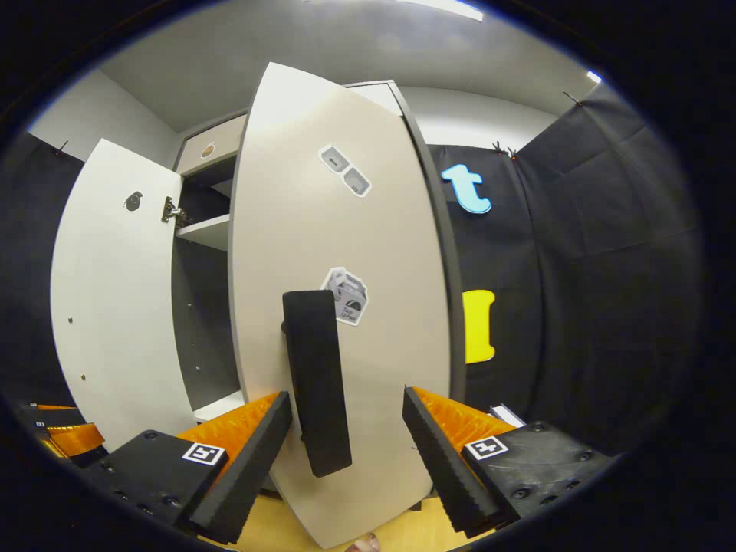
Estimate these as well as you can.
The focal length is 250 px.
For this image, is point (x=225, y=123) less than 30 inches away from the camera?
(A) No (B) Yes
B

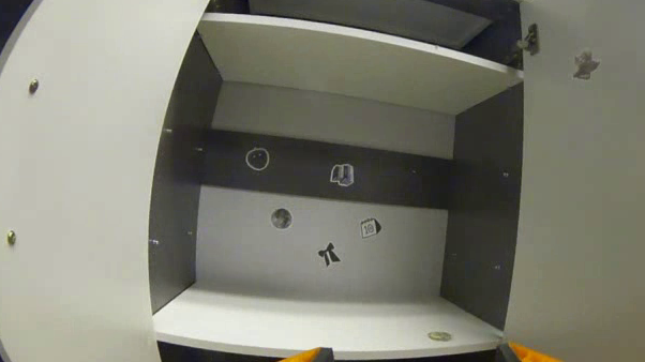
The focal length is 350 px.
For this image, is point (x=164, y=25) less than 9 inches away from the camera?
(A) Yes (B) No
B

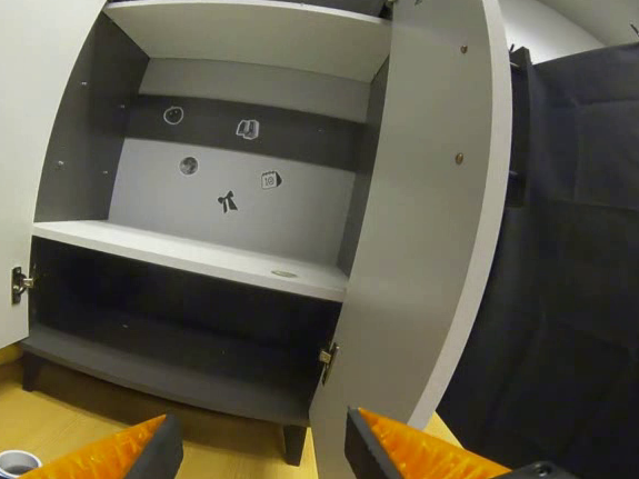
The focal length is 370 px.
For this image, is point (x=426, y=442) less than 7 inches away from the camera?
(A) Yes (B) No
A

